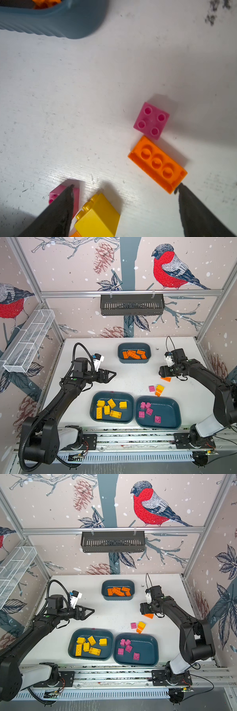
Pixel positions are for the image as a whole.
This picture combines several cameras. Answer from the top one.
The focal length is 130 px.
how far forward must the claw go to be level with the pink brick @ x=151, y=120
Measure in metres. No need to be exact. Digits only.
0.07
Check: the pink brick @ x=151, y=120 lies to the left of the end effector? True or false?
False.
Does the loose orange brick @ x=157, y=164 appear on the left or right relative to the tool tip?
right
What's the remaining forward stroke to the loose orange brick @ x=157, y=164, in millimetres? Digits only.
57
